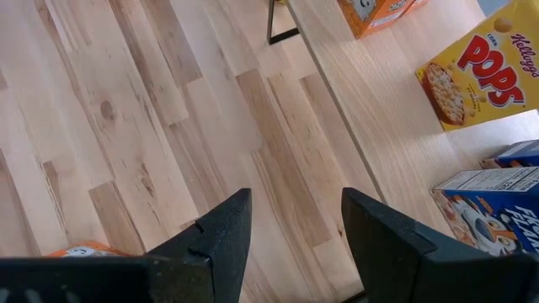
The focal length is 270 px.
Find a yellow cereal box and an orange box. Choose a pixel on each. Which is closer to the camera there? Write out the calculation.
Yellow cereal box: at (480, 81), depth ≈ 22.0 cm
Orange box: at (371, 15), depth ≈ 24.9 cm
Comparison: 22.0 < 24.9
Closer to the camera: yellow cereal box
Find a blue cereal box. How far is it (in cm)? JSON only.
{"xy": [487, 199], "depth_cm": 20.6}
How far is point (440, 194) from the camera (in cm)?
26.2
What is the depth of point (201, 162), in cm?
40.9
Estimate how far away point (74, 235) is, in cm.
38.6
